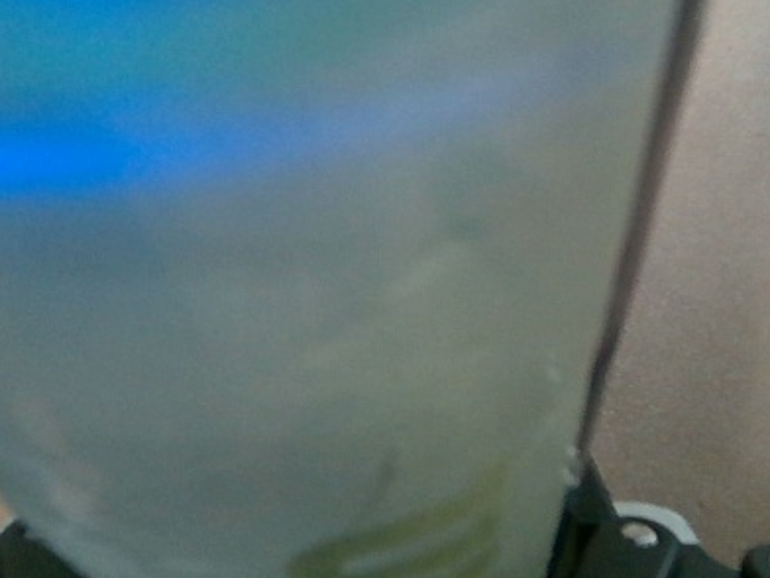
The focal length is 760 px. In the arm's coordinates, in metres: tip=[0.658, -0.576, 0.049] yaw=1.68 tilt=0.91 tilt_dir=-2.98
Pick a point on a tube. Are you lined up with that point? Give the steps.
Tube: pixel (270, 207)
Going straight down, the gripper lands at: (363, 481)
Offset right in the image ≈ -0.007 m
Offset up in the image ≈ 0.015 m
Image right, in the arm's axes = (cos(yaw), sin(yaw)) = (cos(1.68), sin(1.68)) = (-0.109, 0.994)
Image up, in the arm's axes = (-sin(yaw), cos(yaw)) = (-0.994, -0.109)
Move = offset right · image right + offset up · image up = -0.007 · (-0.109, 0.994) + 0.015 · (-0.994, -0.109) = (-0.014, -0.009) m
Goal = tip + move = (0.658, -0.576) + (-0.014, -0.009) = (0.644, -0.585) m
Length of the move = √((-0.014)² + (-0.009)²) = 0.017 m
Lined up (within 0.02 m)? 0.017 < 0.02, so yes
